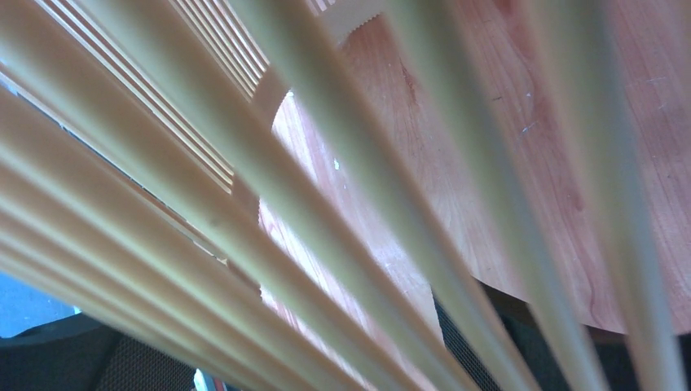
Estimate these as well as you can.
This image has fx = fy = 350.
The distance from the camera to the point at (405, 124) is 214 mm.
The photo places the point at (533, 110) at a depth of 187 mm.
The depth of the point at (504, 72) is 190 mm.
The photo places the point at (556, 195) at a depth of 188 mm.
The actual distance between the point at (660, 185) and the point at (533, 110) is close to 70 mm.
